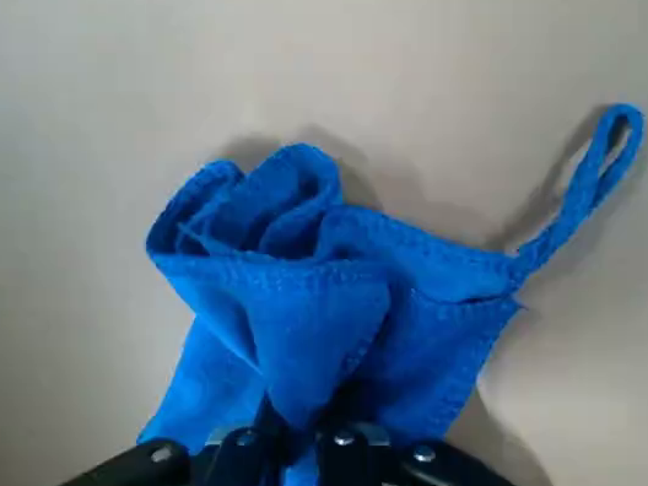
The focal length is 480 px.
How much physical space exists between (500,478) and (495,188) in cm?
7.3

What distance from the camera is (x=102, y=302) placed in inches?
7.06

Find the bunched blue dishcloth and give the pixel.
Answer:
[273,304]

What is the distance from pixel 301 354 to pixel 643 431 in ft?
0.35

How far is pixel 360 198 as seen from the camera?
142 mm

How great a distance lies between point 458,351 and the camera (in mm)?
129

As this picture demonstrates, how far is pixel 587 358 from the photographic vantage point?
0.447 ft

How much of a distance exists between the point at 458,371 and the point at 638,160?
7.3cm

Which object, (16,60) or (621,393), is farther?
(16,60)

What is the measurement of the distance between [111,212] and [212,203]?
0.06 meters

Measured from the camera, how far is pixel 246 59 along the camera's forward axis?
140 millimetres

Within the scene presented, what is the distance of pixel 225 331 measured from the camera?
0.401ft

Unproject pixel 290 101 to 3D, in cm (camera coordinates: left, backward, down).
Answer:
(1.0, -14.0, -4.2)

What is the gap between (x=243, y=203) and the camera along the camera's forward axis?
0.13 meters

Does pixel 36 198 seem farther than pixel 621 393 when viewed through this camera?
Yes

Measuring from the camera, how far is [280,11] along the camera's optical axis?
134 millimetres

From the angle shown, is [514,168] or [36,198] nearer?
[514,168]

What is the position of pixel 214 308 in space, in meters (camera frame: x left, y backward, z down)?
(0.027, -0.120, 0.016)
